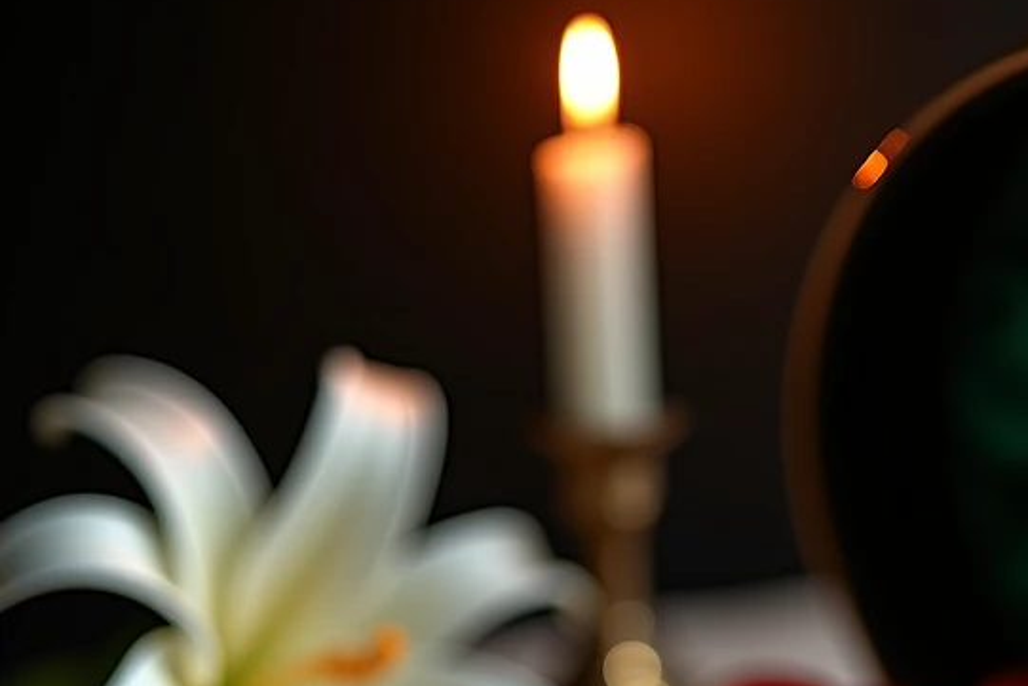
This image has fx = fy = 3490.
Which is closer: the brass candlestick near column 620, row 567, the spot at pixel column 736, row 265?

Of the brass candlestick near column 620, row 567 and the spot at pixel column 736, row 265, the shallower in depth is the brass candlestick near column 620, row 567.

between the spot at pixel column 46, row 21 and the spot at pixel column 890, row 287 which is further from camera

Of the spot at pixel column 46, row 21 and the spot at pixel column 890, row 287, the more distant from the viewpoint is the spot at pixel column 46, row 21.

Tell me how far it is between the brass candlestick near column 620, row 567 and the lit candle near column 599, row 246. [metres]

The distance of the brass candlestick near column 620, row 567 from the lit candle near column 599, row 246 is about 0.068 metres.

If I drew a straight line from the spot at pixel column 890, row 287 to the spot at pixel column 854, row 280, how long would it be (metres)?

The distance of the spot at pixel column 890, row 287 from the spot at pixel column 854, row 280 is about 0.017 metres.

